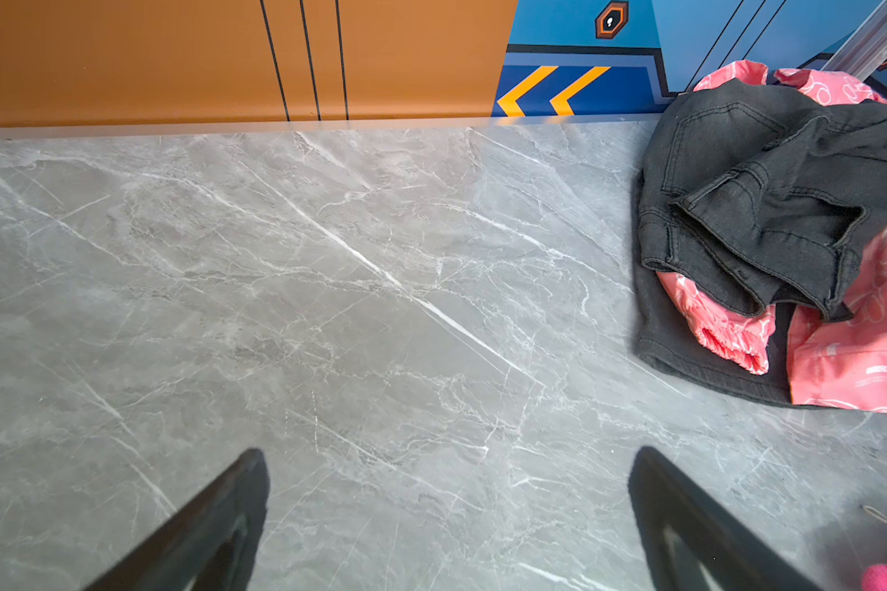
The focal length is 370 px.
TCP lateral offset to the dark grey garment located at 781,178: 329 mm to the right
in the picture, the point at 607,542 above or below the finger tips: below
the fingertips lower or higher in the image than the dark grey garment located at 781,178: lower
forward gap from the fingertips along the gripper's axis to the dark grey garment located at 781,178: 297 mm
